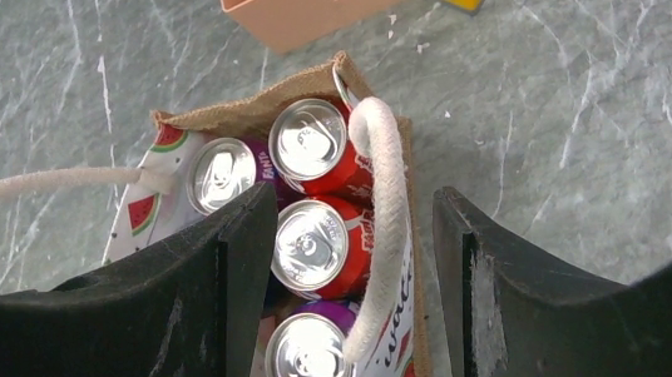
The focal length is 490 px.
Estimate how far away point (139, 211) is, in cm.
32.2
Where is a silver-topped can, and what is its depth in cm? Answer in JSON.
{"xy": [309, 375], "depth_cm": 27.4}
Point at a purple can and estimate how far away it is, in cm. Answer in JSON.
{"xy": [228, 164], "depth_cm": 32.6}
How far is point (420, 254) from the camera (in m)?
0.387
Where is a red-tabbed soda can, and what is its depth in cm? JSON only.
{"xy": [326, 233], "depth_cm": 29.5}
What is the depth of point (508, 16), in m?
0.416
